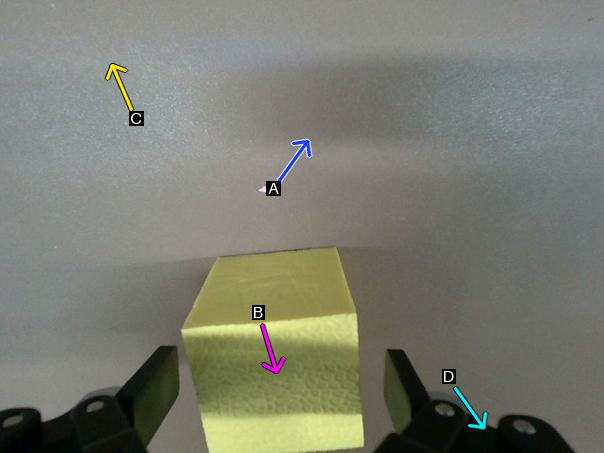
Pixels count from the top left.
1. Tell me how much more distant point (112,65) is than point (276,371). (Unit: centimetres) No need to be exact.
3 cm
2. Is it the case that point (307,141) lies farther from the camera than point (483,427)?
Yep
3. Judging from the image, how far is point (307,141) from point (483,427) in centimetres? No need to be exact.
13 cm
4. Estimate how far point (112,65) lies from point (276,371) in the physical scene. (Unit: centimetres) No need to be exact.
14 cm
